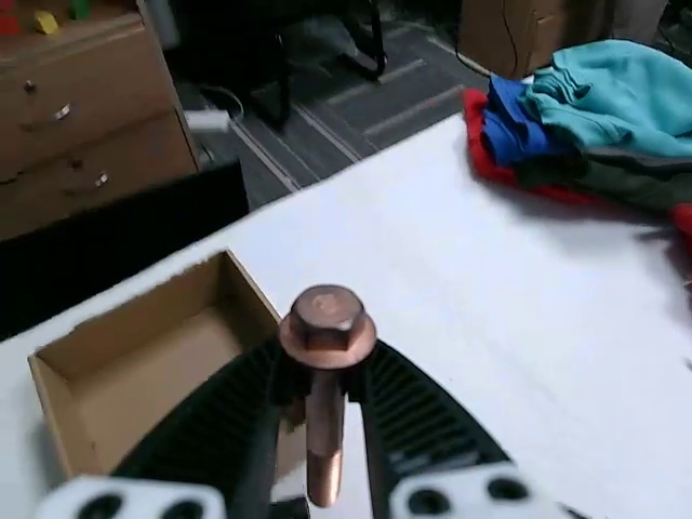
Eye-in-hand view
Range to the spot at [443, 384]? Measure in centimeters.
roughly 36.4 centimeters
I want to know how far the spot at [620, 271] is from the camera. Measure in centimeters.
roughly 42.2 centimeters
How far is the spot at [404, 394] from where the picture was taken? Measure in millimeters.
roughly 104 millimeters
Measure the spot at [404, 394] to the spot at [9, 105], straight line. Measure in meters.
roughly 1.174 meters
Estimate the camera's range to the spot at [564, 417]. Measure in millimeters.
roughly 343 millimeters
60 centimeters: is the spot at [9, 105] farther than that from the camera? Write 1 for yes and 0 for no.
1
